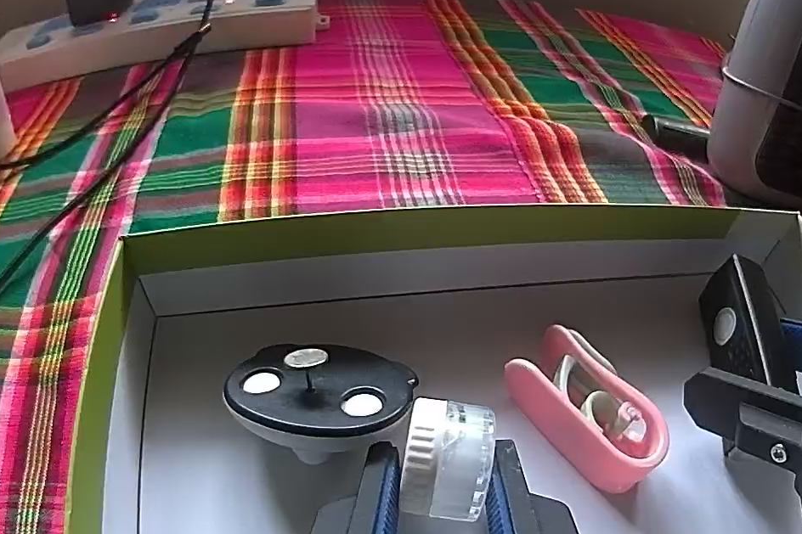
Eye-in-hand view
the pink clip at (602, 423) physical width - 0.025 m.
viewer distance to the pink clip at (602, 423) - 0.132 m.
